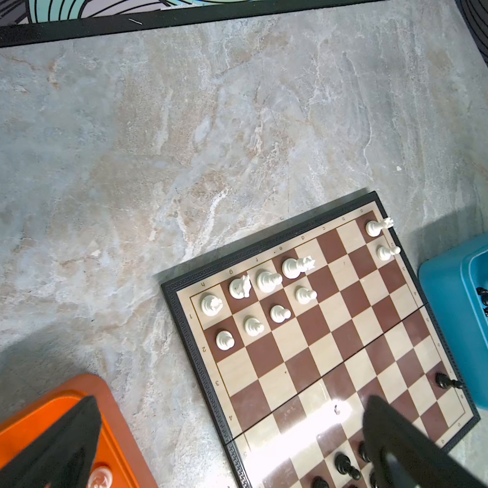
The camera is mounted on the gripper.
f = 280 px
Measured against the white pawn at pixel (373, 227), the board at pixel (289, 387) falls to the left in the image.
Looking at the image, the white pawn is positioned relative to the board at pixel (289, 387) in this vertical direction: up.
